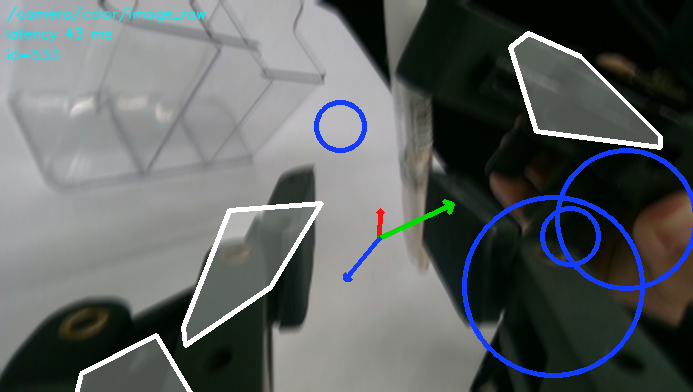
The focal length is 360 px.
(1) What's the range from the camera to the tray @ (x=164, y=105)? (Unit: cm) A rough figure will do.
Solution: 15 cm.
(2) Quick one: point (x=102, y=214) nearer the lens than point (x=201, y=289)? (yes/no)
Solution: No.
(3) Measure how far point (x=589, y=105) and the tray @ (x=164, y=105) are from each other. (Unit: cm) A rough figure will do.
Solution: 16 cm.
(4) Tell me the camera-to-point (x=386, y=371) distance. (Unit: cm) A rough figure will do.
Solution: 24 cm.
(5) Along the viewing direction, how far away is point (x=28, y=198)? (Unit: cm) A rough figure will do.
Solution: 16 cm.
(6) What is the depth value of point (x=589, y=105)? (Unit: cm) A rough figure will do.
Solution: 10 cm.
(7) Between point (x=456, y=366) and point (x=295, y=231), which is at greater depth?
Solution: Point (x=456, y=366).
